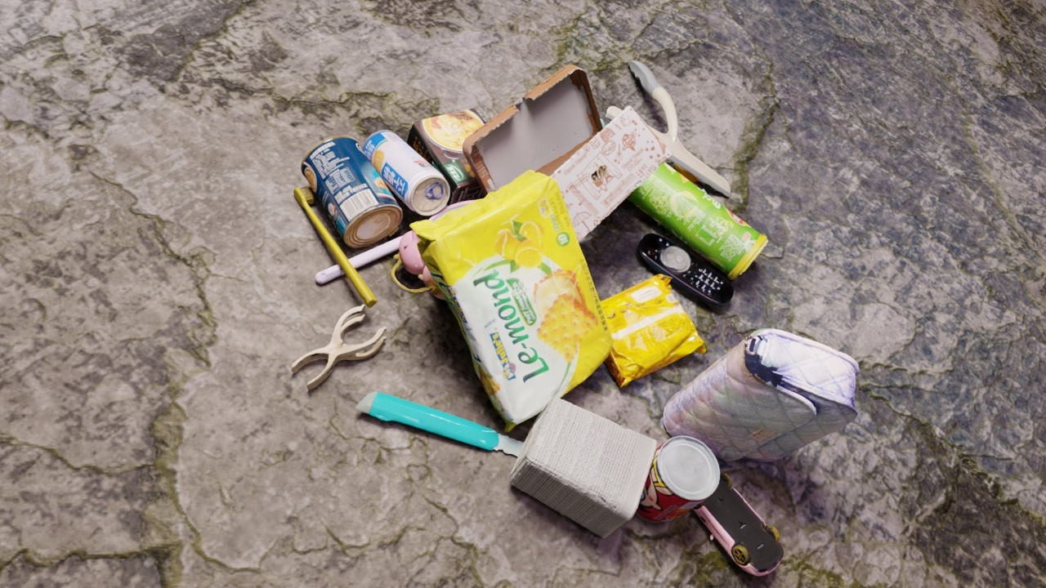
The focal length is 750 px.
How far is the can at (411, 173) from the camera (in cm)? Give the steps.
Edge pixels: (371, 134), (442, 208)
Physical span ≈ 12.1 cm
Span in pixels = √((442 − 371)² + (208 − 134)²) = 103 px
Distance = focal length × physical span ÷ span in pixels = 750 × 12.1 ÷ 103 = 88.1 cm
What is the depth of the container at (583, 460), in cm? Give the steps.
Edge pixels: (522, 442), (641, 494)
Physical span ≈ 13.0 cm
Span in pixels = √((641 − 522)² + (494 − 442)²) = 130 px
Distance = focal length × physical span ÷ span in pixels = 750 × 13.0 ÷ 130 = 75.0 cm
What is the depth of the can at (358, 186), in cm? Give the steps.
Edge pixels: (319, 143), (382, 239)
Physical span ≈ 13.3 cm
Span in pixels = √((382 − 319)² + (239 − 143)²) = 115 px
Distance = focal length × physical span ÷ span in pixels = 750 × 13.3 ÷ 115 = 86.7 cm
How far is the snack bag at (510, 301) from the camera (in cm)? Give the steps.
Edge pixels: (478, 200), (566, 393)
Physical span ≈ 22.2 cm
Span in pixels = √((566 − 478)² + (393 − 200)²) = 212 px
Distance = focal length × physical span ÷ span in pixels = 750 × 22.2 ÷ 212 = 78.5 cm
